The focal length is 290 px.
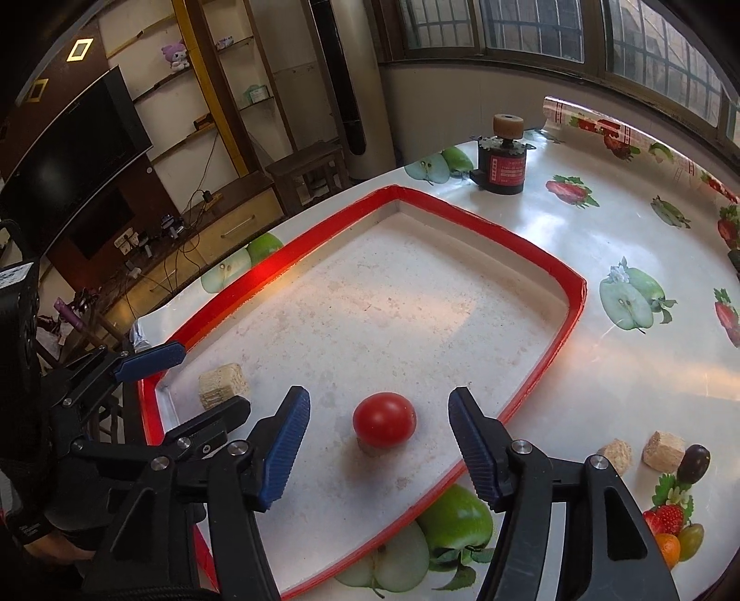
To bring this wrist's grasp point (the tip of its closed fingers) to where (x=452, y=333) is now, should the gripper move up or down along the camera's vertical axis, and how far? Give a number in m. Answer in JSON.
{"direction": "up", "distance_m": 0.026}

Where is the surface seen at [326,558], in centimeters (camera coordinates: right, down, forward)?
(-2.8, 13.2, 11.3)

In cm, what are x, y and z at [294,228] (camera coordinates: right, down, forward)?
(-8.3, -9.0, 26.8)

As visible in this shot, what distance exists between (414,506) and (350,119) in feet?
6.363

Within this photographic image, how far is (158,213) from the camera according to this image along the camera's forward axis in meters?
1.390

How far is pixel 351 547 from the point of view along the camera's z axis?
116 millimetres

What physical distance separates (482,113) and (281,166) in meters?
1.112

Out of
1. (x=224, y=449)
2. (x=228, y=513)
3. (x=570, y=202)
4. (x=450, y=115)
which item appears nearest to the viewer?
(x=228, y=513)

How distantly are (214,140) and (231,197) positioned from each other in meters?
0.469

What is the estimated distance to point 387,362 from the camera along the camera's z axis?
0.181m

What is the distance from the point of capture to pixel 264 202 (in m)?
1.497

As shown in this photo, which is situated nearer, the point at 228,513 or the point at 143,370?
the point at 228,513

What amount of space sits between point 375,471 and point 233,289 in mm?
174

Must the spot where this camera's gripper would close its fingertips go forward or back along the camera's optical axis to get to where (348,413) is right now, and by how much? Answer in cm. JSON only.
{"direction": "forward", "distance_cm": 3.5}

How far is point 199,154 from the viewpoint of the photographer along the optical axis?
1371mm

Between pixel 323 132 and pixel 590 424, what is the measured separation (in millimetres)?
2206

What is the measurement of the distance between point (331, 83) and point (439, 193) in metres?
1.675

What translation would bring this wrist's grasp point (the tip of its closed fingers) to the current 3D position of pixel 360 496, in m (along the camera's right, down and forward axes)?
(-0.010, 0.061, 0.005)

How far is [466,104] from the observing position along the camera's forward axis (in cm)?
118.5

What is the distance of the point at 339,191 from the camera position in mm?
1624

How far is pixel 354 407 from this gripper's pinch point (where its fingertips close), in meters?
0.044

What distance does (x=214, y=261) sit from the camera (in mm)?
1493

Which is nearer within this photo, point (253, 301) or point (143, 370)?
point (143, 370)

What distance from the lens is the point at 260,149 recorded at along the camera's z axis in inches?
61.88

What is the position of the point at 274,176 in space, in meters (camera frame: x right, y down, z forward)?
(-0.527, -0.729, 1.264)

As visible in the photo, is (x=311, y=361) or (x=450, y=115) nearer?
(x=311, y=361)

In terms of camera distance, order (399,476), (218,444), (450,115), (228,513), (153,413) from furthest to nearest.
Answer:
1. (450,115)
2. (153,413)
3. (399,476)
4. (218,444)
5. (228,513)
